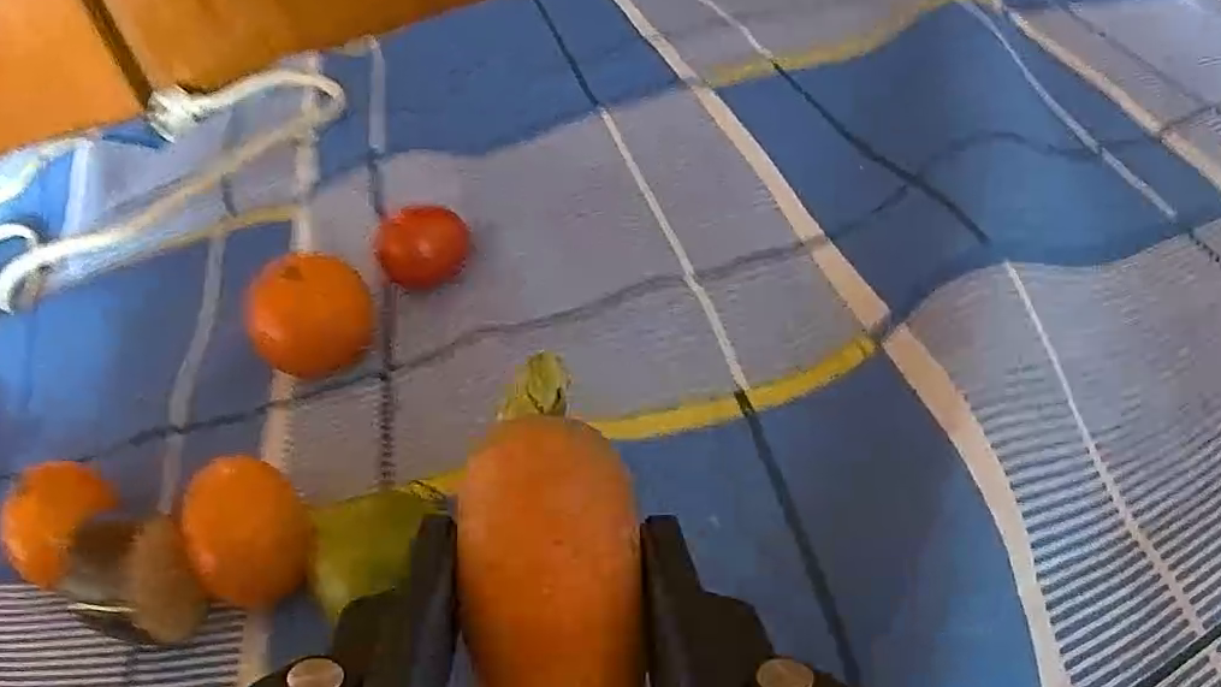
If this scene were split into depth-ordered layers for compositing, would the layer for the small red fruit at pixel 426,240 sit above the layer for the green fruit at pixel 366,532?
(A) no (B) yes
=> A
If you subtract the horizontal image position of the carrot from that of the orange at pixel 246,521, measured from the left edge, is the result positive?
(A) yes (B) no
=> B
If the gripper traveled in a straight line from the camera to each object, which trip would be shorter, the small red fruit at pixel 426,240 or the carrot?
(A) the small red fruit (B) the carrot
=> B
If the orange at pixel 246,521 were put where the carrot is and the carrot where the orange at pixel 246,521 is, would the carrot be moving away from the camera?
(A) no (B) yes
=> B
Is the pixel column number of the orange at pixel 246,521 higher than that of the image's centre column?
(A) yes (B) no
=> B
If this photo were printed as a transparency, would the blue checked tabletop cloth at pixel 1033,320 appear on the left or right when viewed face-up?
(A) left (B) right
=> B
